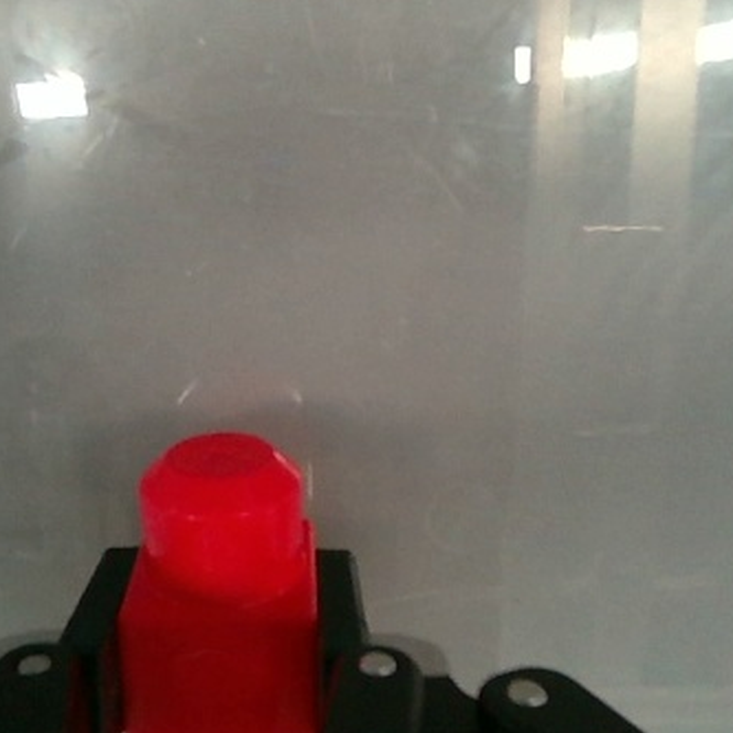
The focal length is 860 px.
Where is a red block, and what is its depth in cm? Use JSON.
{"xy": [216, 630], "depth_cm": 12.8}
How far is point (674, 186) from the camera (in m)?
0.144
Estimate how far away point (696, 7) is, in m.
0.138
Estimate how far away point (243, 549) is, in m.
0.128
